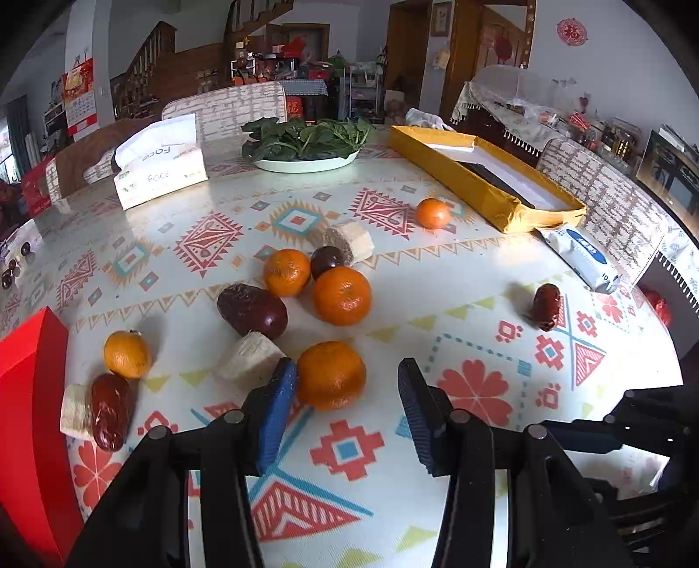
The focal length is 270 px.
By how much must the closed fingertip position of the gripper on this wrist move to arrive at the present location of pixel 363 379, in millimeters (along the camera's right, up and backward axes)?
(7, -7, 1)

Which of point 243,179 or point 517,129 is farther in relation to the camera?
point 517,129

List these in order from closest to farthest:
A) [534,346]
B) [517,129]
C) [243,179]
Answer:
1. [534,346]
2. [243,179]
3. [517,129]

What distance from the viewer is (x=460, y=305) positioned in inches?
7.63

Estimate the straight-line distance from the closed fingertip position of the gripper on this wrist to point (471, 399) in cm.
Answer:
8.1

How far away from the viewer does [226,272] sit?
20.3 centimetres

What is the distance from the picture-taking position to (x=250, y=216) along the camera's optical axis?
0.262 meters

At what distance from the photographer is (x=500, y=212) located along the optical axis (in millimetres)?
266

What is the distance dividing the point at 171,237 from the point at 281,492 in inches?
10.14

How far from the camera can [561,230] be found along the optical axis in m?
0.253

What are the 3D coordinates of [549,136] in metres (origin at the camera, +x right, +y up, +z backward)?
(1.024, 0.803, -0.899)

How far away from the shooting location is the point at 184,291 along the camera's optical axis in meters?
0.187

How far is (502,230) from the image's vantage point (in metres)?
0.272

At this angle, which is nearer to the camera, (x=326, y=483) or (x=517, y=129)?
(x=326, y=483)

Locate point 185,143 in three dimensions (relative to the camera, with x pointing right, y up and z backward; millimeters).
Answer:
(-236, 219, -292)

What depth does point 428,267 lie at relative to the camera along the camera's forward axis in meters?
0.222

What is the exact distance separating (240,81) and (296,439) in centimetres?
269.0

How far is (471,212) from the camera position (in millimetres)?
301

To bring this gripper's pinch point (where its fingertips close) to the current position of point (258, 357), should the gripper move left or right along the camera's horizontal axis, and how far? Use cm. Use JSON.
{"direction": "left", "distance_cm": 4.2}

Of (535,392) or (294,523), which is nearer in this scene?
(294,523)

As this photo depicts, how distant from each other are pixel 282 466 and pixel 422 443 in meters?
0.079

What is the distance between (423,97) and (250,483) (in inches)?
135.69

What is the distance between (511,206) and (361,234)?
0.613 ft

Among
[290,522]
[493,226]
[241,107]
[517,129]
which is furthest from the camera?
[517,129]

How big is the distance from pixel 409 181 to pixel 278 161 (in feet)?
0.604

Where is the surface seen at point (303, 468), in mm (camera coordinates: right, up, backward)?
(-23, -87, -114)

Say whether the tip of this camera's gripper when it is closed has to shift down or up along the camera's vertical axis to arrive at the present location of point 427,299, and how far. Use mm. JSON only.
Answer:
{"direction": "up", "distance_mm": 31}
